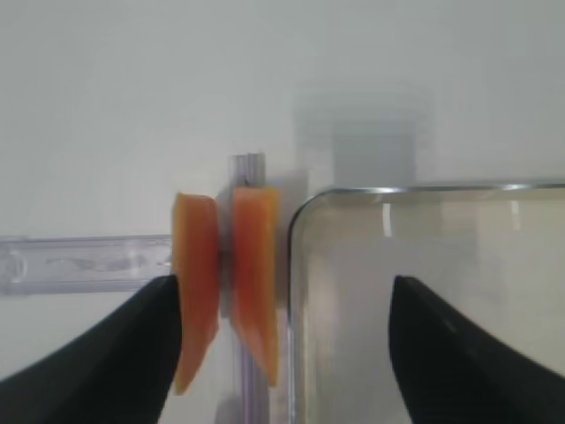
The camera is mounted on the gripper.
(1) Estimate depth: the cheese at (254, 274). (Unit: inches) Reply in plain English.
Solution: The estimated depth of the cheese at (254, 274) from the camera is 7.8 in.
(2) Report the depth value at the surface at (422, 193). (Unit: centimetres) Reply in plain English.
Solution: Seen from the camera, the surface at (422, 193) lies at a depth of 27.5 cm.
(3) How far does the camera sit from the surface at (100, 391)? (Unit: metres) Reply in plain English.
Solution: In this image, the depth of the surface at (100, 391) is roughly 0.071 m.
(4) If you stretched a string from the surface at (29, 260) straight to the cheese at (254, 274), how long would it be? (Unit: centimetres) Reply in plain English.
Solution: Between the surface at (29, 260) and the cheese at (254, 274), the distance is 16.6 cm.
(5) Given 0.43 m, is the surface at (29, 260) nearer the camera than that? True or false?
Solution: True
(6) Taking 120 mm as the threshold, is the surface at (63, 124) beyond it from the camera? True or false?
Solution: True
